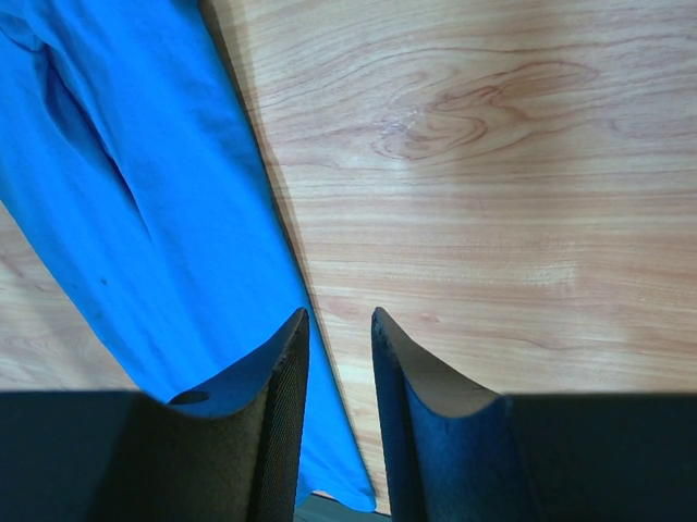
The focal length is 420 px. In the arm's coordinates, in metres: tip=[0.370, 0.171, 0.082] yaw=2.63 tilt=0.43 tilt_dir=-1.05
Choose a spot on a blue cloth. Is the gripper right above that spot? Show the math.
Blue cloth: at (134, 184)
Going straight down, the gripper lands at: (392, 224)
Offset right in the picture ≈ -0.142 m
Offset up in the picture ≈ 0.000 m
Picture right, in the arm's axes = (cos(yaw), sin(yaw)) = (cos(2.63), sin(2.63)) = (-0.872, 0.490)
Picture up, in the arm's axes = (-sin(yaw), cos(yaw)) = (-0.490, -0.872)
Move = offset right * picture right + offset up * picture up = -0.142 * (-0.872, 0.490) + 0.000 * (-0.490, -0.872) = (0.124, -0.070) m
Goal = tip + move = (0.370, 0.171) + (0.124, -0.070) = (0.494, 0.101) m
Distance to move = sqrt(0.124^2 + (-0.070)^2) = 0.142 m
Lined up (within 0.02 m)? 0.142 >= 0.02, so no
